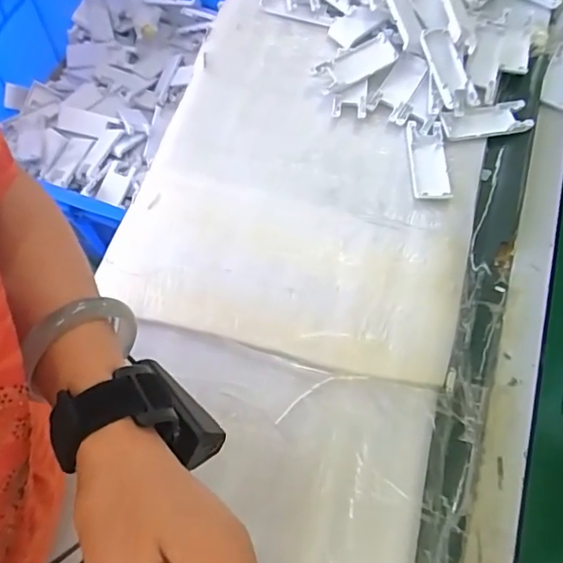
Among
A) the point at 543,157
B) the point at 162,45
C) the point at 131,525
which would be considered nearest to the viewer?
the point at 131,525

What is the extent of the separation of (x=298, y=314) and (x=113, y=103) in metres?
0.57

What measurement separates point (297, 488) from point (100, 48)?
2.730ft

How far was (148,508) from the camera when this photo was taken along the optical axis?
225 mm

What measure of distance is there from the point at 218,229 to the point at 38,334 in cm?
28.4

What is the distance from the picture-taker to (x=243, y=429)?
480mm

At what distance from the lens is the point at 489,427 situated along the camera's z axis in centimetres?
48.9

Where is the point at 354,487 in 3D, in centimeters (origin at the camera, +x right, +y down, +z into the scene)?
(6.5, 18.2, 46.0)

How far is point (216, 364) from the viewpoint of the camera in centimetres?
49.6

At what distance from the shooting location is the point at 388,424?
48.0 centimetres

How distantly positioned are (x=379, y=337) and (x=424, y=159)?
0.23m

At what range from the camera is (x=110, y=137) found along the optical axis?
2.732ft

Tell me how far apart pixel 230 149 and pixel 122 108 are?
0.37 meters

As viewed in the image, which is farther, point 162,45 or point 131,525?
point 162,45

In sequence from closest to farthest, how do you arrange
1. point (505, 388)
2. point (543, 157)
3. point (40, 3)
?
point (505, 388) < point (543, 157) < point (40, 3)

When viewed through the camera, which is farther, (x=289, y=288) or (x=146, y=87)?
(x=146, y=87)

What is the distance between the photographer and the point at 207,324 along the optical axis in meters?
0.51

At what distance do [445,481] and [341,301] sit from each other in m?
0.19

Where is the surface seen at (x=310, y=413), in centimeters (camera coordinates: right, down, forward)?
(2.7, 12.3, 48.4)

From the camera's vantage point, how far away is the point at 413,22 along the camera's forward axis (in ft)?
2.12

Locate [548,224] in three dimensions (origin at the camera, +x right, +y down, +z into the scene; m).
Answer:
(0.301, -0.064, 0.586)

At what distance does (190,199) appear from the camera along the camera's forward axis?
555 mm

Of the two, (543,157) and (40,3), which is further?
(40,3)
